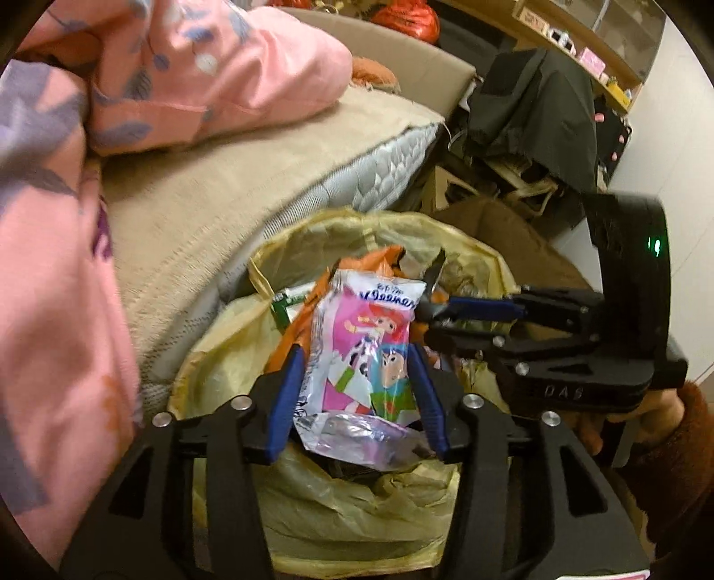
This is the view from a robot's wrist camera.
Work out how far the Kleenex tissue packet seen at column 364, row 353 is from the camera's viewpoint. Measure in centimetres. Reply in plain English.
The Kleenex tissue packet seen at column 364, row 353 sits 11.8 centimetres from the camera.
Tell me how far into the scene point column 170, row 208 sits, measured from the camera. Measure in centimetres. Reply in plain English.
Point column 170, row 208 sits 14.1 centimetres from the camera.
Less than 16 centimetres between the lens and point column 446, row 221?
Nope.
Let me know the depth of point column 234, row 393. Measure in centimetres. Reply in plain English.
Along the camera's viewing axis, point column 234, row 393 is 11.2 centimetres out.
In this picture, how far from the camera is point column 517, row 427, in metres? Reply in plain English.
The camera is separated from point column 517, row 427 by 0.066 metres.
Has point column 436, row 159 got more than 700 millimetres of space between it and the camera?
Yep.
